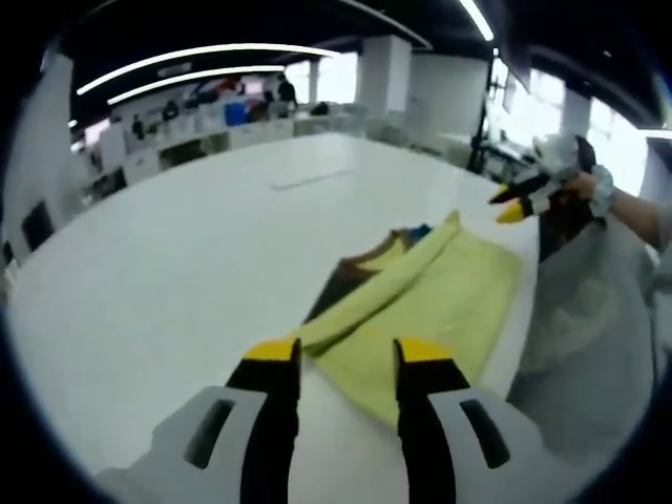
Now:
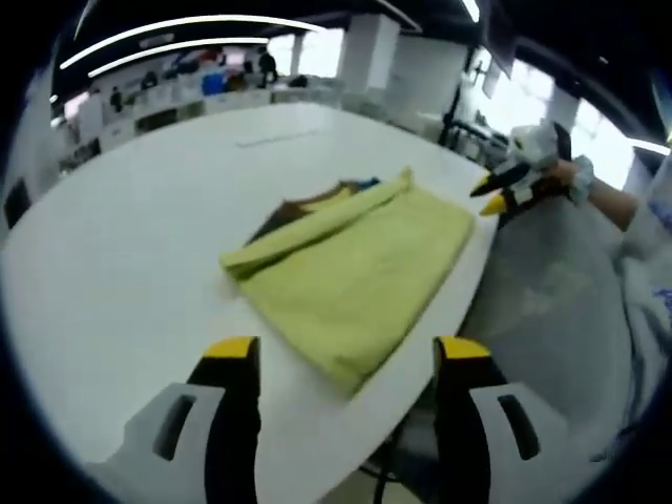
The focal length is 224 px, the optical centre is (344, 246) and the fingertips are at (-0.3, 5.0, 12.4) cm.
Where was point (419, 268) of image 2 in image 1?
[478, 325]
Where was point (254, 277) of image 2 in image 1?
[327, 352]
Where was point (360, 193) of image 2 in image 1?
[414, 246]
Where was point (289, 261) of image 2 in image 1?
[359, 333]
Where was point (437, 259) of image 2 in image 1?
[493, 314]
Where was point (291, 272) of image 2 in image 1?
[362, 343]
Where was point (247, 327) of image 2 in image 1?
[321, 397]
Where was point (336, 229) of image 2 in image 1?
[399, 292]
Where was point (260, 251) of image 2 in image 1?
[331, 326]
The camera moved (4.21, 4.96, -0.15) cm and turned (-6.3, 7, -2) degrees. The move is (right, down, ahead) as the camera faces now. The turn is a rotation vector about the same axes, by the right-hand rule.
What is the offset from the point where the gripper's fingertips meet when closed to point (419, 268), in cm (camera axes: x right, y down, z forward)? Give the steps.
Same point in image 1: (478, 325)
Lens distortion: too large to triangulate
Depth by eye: about 26.1 cm
Right of the camera: about 9.1 cm
Down from the camera: about 2.7 cm
Offset = (right, down, depth) - fingertips = (9.1, 2.7, 26.1) - (-0.3, 5.0, 12.4) = (9.4, -2.3, 13.7) cm
Between the fingers? no
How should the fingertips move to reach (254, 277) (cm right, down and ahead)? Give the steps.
Same point in image 1: (327, 352)
Lens distortion: too large to triangulate
Depth by eye: about 20.6 cm
Right of the camera: about -8.9 cm
Down from the camera: about 3.1 cm
Offset = (right, down, depth) - fingertips = (-8.9, 3.1, 20.6) - (-0.3, 5.0, 12.4) = (-8.6, -1.9, 8.2) cm
Between the fingers? no
